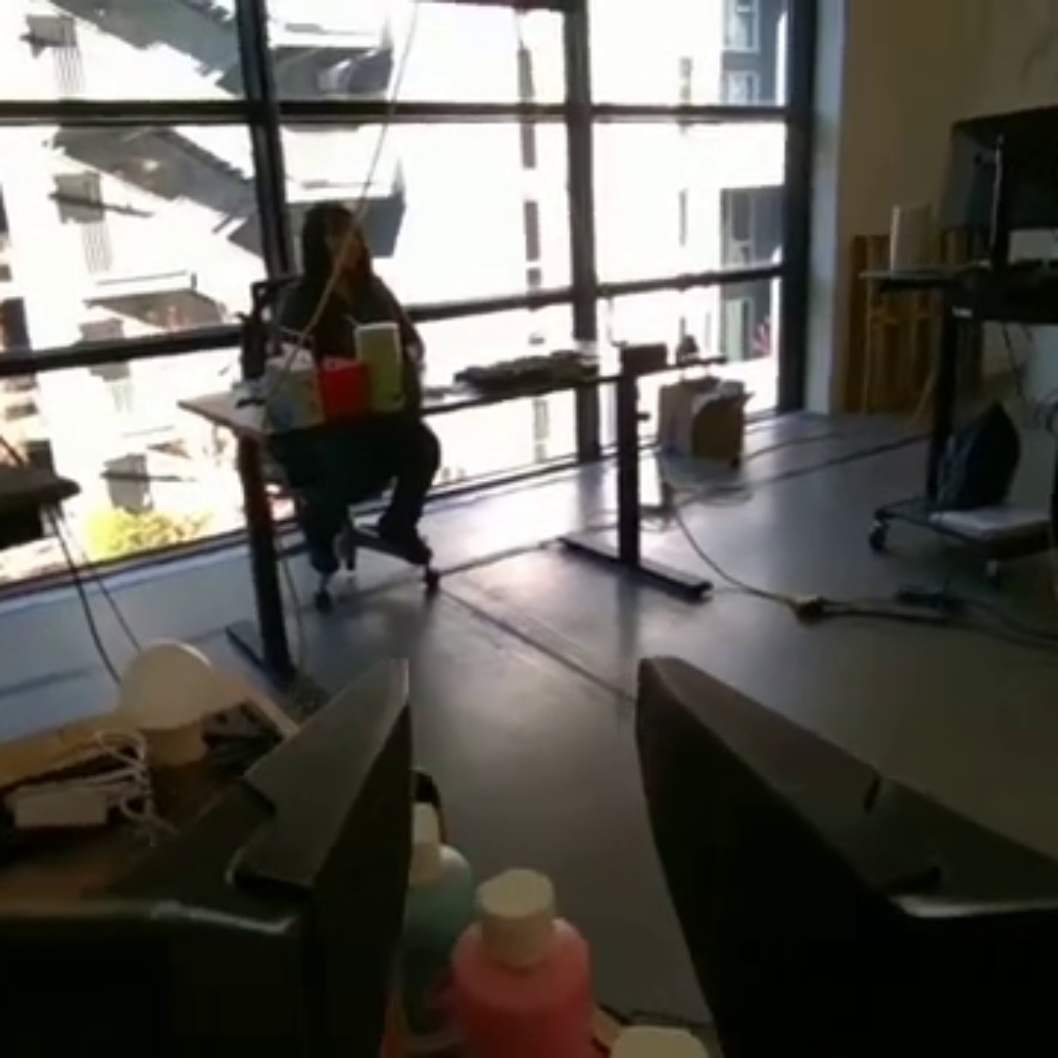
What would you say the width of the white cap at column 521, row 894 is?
around 2.5 centimeters
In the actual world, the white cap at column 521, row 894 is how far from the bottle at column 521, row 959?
around 2.1 centimeters
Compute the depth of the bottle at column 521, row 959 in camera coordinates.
around 32.3 centimeters
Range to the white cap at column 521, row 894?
around 32.9 centimeters
